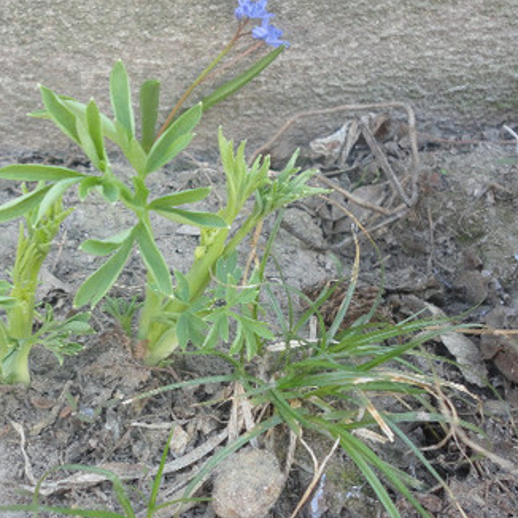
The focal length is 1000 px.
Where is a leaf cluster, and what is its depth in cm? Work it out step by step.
Position in the image: (180, 208)
Edge pixels: (46, 88), (266, 336)
Span in pixels = sqrt((266 - 46)^2 + (336 - 88)^2) = 332 px
True span: about 9.0 cm
Depth = focal length * true span / span in pixels = 1000 * 9.0 / 332 = 27.1 cm
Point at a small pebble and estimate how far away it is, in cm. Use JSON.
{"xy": [247, 487], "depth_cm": 29.7}
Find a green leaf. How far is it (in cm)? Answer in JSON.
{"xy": [37, 172], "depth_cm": 26.8}
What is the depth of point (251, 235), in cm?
37.5
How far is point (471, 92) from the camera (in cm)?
42.3
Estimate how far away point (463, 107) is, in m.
0.427
